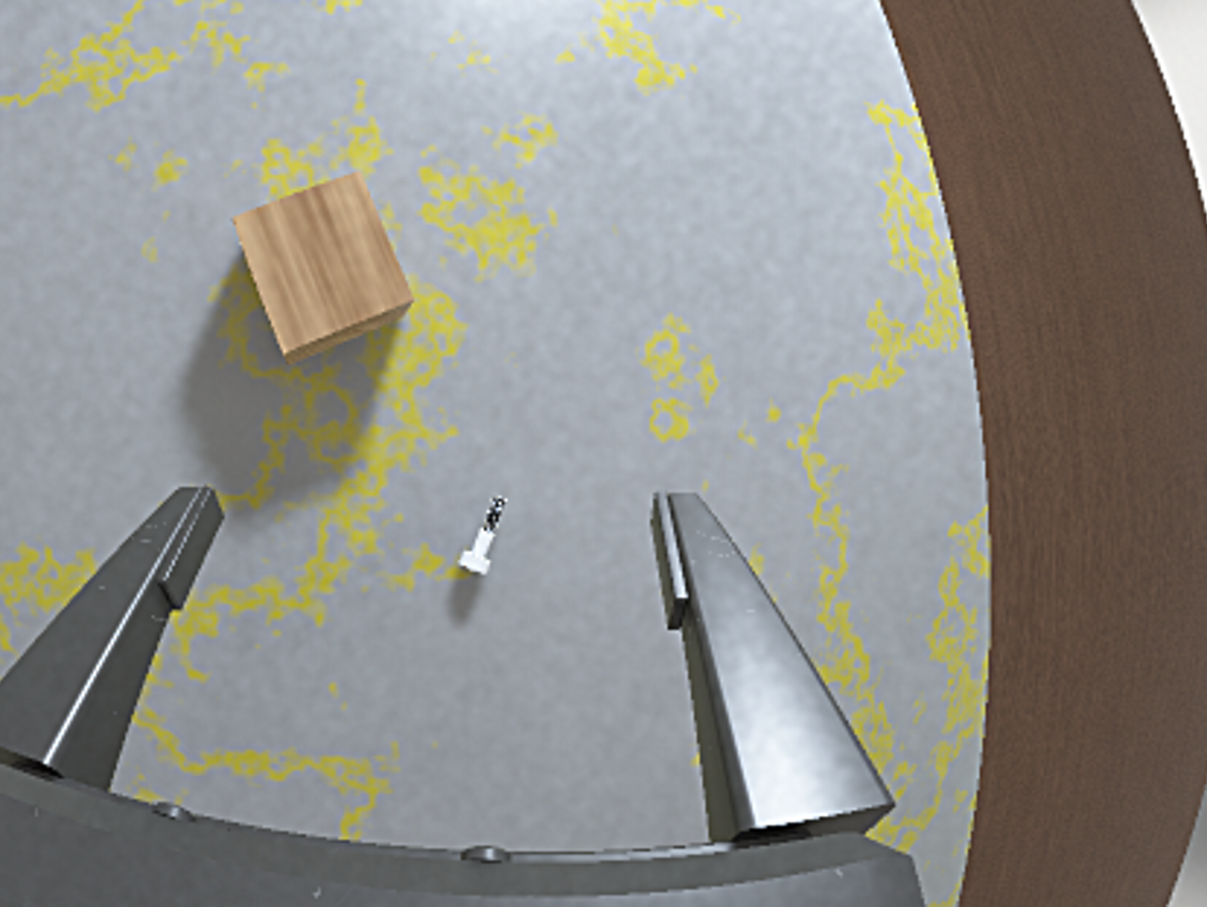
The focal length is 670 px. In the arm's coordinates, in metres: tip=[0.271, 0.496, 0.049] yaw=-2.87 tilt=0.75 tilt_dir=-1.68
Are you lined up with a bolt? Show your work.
Bolt: at (482, 540)
Where the gripper would land if lowered straight down: (381, 485)
Error right in the image ≈ 0.031 m
Error up in the image ≈ -0.018 m
Image right, in the arm's axes = (cos(yaw), sin(yaw)) = (cos(-2.87), sin(-2.87)) = (-0.963, -0.268)
Image up, in the arm's axes = (-sin(yaw), cos(yaw)) = (0.268, -0.963)
Move = error right × image right + error up × image up = 0.031 × (-0.963, -0.268) + (-0.018) × (0.268, -0.963) = (-0.035, 0.009) m
Goal = tip + move = (0.271, 0.496) + (-0.035, 0.009) = (0.236, 0.505) m
Distance to move = √((-0.035)² + 0.009²) = 0.036 m
Lined up (within 0.02 m)? 0.036 ≥ 0.02, so no
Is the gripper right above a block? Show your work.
Block: at (322, 266)
Where the gripper would land if lowered straight down: (381, 485)
Error right in the image ≈ -0.022 m
Error up in the image ≈ 0.064 m
Image right, in the arm's axes = (cos(yaw), sin(yaw)) = (cos(-2.87), sin(-2.87)) = (-0.963, -0.268)
Image up, in the arm's axes = (-sin(yaw), cos(yaw)) = (0.268, -0.963)
Move = error right × image right + error up × image up = -0.022 × (-0.963, -0.268) + 0.064 × (0.268, -0.963) = (0.038, -0.056) m
Goal = tip + move = (0.271, 0.496) + (0.038, -0.056) = (0.309, 0.440) m
Distance to move = √(0.038² + (-0.056)²) = 0.068 m
Lined up (within 0.02 m)? 0.068 ≥ 0.02, so no
